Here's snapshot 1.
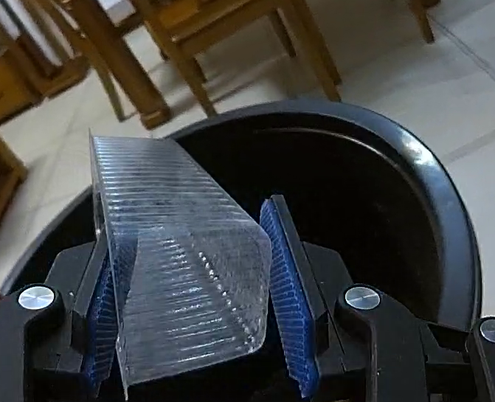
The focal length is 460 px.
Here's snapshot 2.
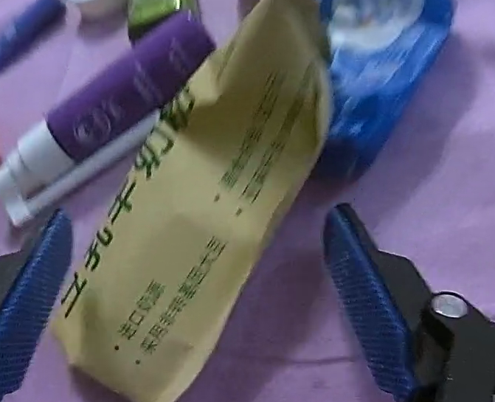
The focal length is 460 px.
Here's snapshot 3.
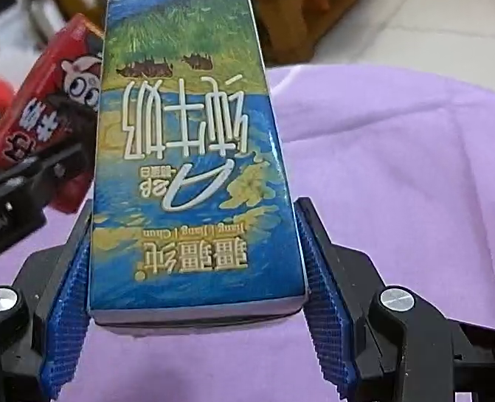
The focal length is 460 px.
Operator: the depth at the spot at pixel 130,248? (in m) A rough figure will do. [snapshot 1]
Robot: 0.1 m
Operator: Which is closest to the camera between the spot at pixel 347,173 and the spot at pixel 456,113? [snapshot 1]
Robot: the spot at pixel 347,173
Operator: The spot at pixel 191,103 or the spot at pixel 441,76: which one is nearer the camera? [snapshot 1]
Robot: the spot at pixel 441,76
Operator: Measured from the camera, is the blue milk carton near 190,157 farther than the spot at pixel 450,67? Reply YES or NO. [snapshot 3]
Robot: NO
